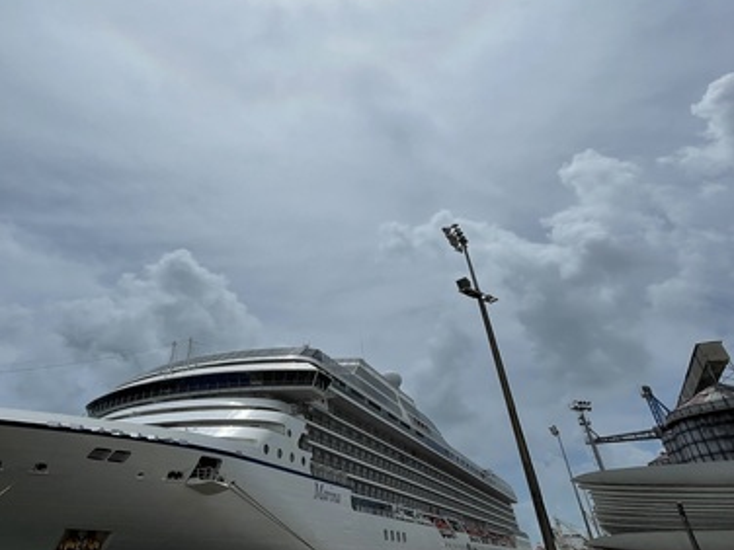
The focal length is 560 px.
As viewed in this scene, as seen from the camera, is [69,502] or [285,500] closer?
[69,502]

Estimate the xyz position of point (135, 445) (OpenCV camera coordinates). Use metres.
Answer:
(-9.34, 6.91, 21.25)

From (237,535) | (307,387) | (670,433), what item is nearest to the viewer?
(237,535)

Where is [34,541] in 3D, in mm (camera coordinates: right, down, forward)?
(-12901, 10384, 20025)

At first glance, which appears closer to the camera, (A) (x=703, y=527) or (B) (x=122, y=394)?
(A) (x=703, y=527)

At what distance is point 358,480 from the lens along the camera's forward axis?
39062 millimetres

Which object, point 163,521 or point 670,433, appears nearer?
point 163,521

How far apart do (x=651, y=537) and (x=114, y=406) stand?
31110mm

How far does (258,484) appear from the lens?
26553mm

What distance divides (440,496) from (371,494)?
63.7ft

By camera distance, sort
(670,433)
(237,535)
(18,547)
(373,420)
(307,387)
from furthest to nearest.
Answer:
1. (670,433)
2. (373,420)
3. (307,387)
4. (237,535)
5. (18,547)

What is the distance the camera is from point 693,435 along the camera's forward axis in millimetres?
63307

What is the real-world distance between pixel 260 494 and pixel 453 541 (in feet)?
118

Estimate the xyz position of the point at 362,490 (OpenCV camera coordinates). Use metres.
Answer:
(-0.85, 14.99, 39.44)

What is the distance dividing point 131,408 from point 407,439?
27.2m

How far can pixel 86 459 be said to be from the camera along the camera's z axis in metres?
20.0

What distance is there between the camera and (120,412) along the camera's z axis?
32.6m

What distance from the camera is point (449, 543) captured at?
55353mm

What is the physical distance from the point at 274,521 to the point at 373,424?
18.8 m

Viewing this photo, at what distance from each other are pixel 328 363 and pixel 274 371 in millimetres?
7080

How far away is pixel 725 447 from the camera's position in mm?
60307

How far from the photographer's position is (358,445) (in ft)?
136

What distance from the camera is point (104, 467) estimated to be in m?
20.5
